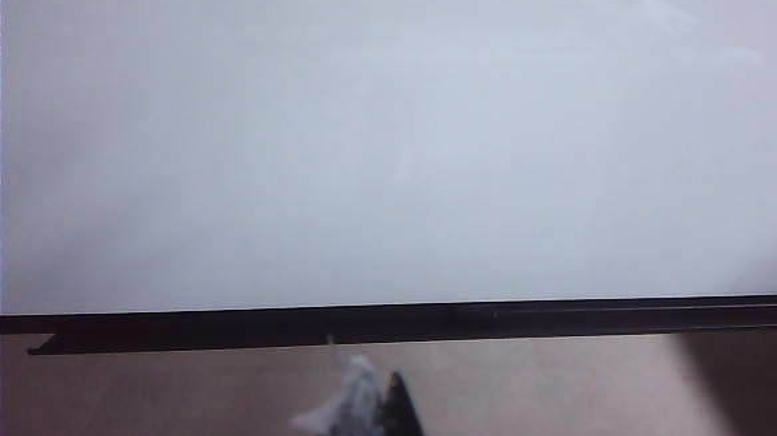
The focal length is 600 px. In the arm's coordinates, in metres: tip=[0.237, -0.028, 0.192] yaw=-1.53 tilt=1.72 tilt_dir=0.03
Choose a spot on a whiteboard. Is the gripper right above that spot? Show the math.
Whiteboard: pixel (399, 100)
Where the gripper would land: below the picture
Error right in the picture ≈ -0.017 m
Error up in the picture ≈ 0.312 m
Picture right, in the arm's axes = (cos(yaw), sin(yaw)) = (cos(-1.53), sin(-1.53)) = (0.041, -0.999)
Picture up, in the arm's axes = (-sin(yaw), cos(yaw)) = (0.999, 0.041)
Move = error right × picture right + error up × picture up = -0.017 × (0.041, -0.999) + 0.312 × (0.999, 0.041) = (0.311, 0.030) m
Target = tip + move = (0.237, -0.028) + (0.311, 0.030) = (0.548, 0.002) m
Length of the move = √(0.311² + 0.030²) = 0.312 m
Lined up (within 0.02 m)? 0.312 ≥ 0.02, so no
